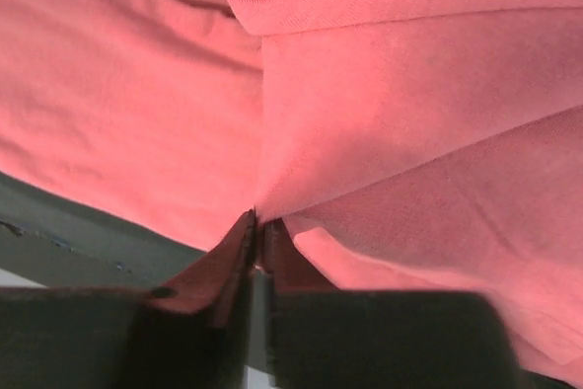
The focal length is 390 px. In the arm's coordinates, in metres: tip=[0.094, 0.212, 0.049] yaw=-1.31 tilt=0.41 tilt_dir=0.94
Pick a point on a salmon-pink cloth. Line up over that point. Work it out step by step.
Salmon-pink cloth: at (282, 181)
Where the gripper would land: (287, 170)
Offset right in the image ~ 0.008 m
Offset up in the image ~ 0.020 m (measured parallel to the ground, though from here the point appears below the landing spot)
Image right, in the arm's axes = (cos(yaw), sin(yaw)) = (cos(-1.31), sin(-1.31)) = (0.258, -0.966)
Image up, in the arm's axes = (-sin(yaw), cos(yaw)) = (0.966, 0.258)
Move = offset right * image right + offset up * image up = 0.008 * (0.258, -0.966) + 0.020 * (0.966, 0.258) = (0.021, -0.003) m
New position = tip + move = (0.094, 0.212) + (0.021, -0.003) = (0.115, 0.209) m
Distance to move = sqrt(0.021**2 + (-0.003)**2) = 0.021 m
Already lined up (within 0.02 m)? 0.021 >= 0.02, so no
